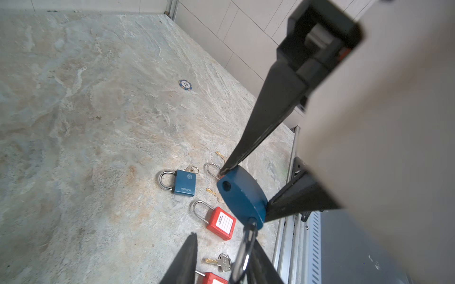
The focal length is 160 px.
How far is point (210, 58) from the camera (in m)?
0.647
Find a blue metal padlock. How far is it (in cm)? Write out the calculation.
Position in the image: (184, 187)
Endpoints: (175, 193), (179, 169)
Span in pixels = sqrt((179 - 175)^2 + (193 - 169)^2) = 24 px
True span: about 4.3 cm
Distance = focal length * true span / span in pixels = 160 * 4.3 / 24 = 28.7 cm
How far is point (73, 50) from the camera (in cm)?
35.1
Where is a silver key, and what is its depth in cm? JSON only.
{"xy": [223, 261], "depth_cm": 27.8}
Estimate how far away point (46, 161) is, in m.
0.231
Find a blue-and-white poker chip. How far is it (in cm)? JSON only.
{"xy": [185, 85], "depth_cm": 47.8}
